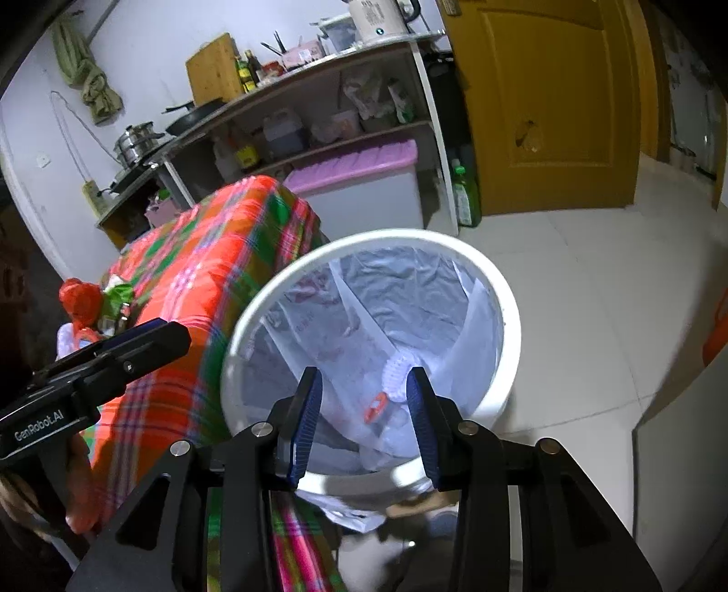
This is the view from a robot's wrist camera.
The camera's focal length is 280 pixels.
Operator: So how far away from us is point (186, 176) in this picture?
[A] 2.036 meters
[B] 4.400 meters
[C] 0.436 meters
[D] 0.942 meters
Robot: [D] 0.942 meters
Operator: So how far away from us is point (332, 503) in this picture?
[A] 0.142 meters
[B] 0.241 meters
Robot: [A] 0.142 meters
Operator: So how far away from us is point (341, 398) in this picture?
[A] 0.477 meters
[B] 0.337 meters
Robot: [B] 0.337 meters
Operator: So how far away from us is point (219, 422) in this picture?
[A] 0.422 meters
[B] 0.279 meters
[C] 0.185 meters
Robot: [C] 0.185 meters
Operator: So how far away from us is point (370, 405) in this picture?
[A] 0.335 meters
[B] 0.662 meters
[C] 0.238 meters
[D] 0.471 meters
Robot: [A] 0.335 meters
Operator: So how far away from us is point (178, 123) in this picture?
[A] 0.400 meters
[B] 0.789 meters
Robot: [B] 0.789 meters
